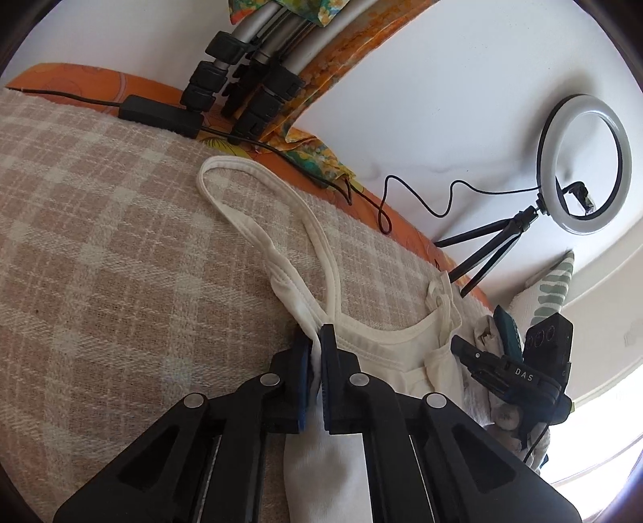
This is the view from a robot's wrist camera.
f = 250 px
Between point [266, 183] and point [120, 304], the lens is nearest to point [120, 304].
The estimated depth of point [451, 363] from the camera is 215 mm.
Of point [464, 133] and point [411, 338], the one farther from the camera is point [464, 133].
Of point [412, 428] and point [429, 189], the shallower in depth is point [412, 428].
